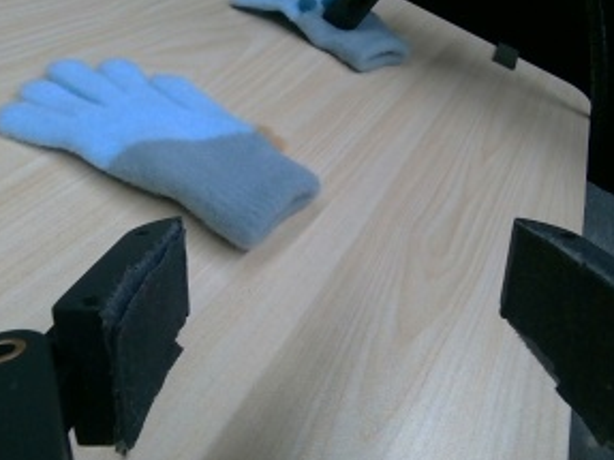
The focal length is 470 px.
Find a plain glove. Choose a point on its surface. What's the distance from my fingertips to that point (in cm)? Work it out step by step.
Where the fingertips would meet: at (345, 249), depth ≈ 11.4 cm
Plain glove: at (163, 140), depth ≈ 19.6 cm
Forward = object depth − fingertip depth = 19.6 − 11.4 = 8.2 cm
Right of the fingertips ≈ -7.0 cm
Down from the fingertips ≈ -4.1 cm
Distance = √(forward² + right² + down²) = √(8.2² + (-7.0)² + (-4.1)²) = 11.5 cm
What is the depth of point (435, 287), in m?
0.200
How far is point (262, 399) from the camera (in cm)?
14.6
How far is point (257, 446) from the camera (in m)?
0.137
